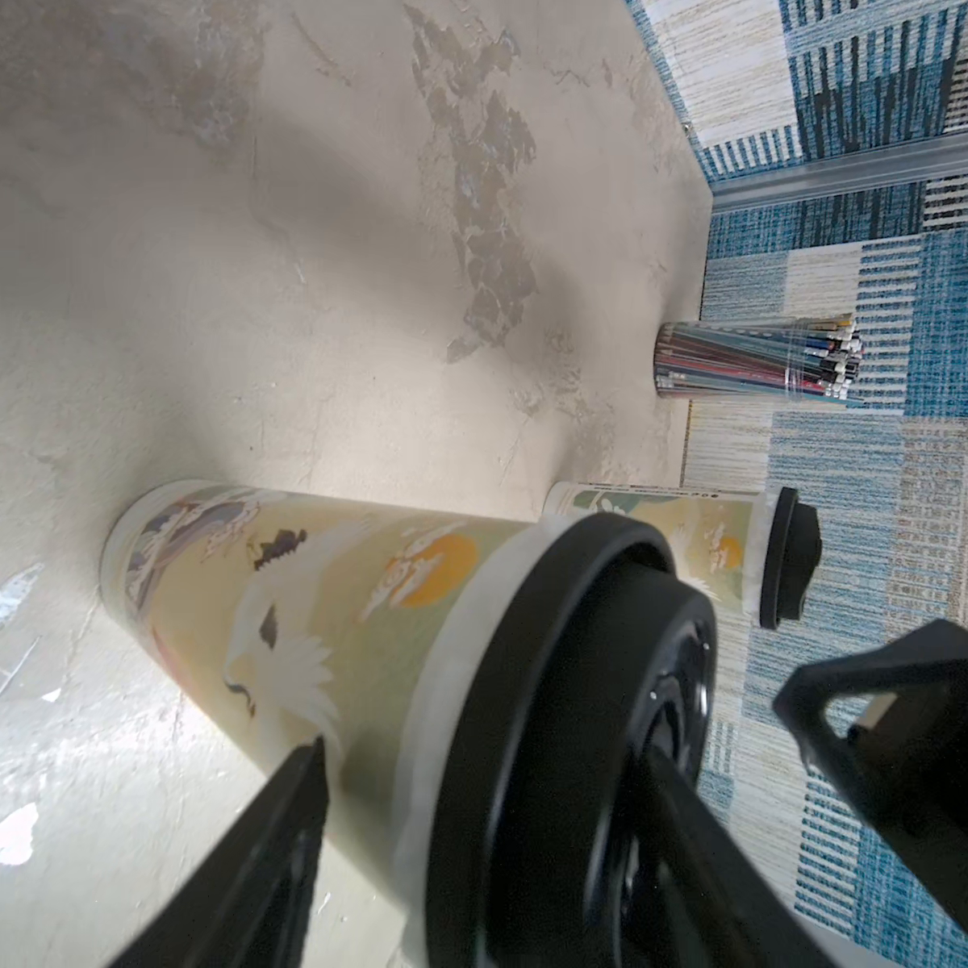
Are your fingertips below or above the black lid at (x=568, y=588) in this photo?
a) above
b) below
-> b) below
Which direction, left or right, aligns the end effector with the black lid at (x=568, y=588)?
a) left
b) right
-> b) right
